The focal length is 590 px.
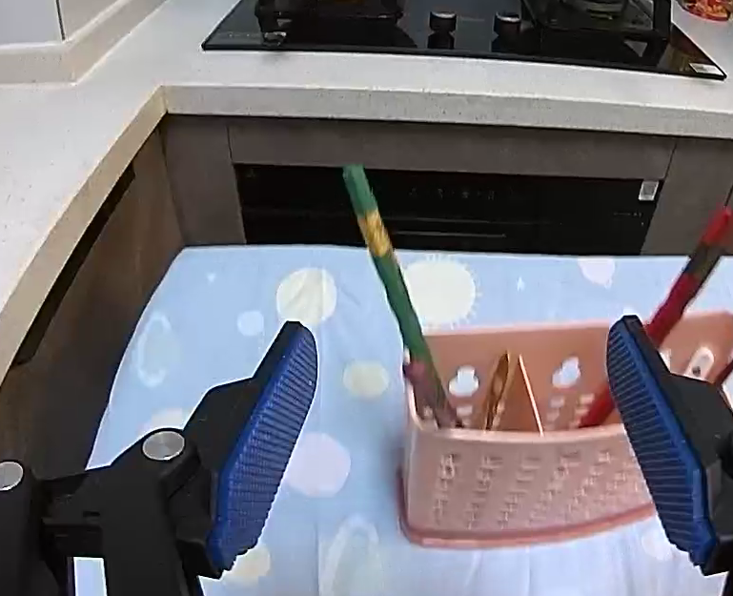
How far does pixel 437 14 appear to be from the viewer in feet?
2.383

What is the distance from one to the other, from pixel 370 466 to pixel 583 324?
17.9 centimetres

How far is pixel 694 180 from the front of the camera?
723 millimetres

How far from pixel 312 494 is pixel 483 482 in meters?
0.135

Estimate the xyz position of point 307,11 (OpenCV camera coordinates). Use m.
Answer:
(-0.099, -0.422, 0.805)

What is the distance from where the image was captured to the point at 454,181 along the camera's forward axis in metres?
0.752

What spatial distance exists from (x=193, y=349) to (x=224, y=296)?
0.060 m

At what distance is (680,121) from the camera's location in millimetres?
645

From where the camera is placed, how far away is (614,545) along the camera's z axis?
1.112 feet

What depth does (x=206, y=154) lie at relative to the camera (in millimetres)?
744

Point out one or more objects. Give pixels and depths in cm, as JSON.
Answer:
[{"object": "caddy", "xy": [534, 484], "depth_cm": 28.5}]

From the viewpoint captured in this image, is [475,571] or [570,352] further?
[475,571]

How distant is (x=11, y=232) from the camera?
46.3cm

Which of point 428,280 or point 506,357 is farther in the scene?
point 428,280

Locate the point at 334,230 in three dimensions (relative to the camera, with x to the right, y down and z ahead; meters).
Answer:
(-0.046, -0.095, 0.828)

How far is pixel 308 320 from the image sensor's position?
1.570 feet

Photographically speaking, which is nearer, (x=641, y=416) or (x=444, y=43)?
(x=641, y=416)

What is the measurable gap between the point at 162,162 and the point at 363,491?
0.541 meters
